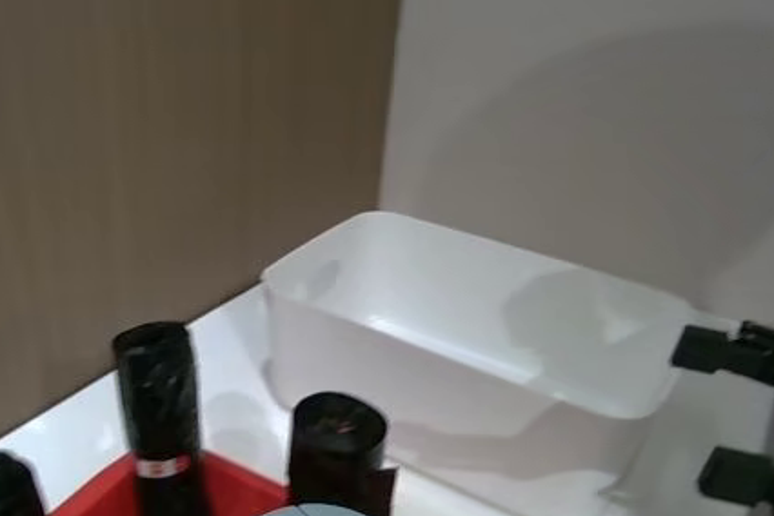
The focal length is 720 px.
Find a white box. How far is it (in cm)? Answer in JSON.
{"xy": [456, 333], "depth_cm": 65.9}
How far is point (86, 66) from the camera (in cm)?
50.1
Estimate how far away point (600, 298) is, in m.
0.568
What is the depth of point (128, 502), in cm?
44.6
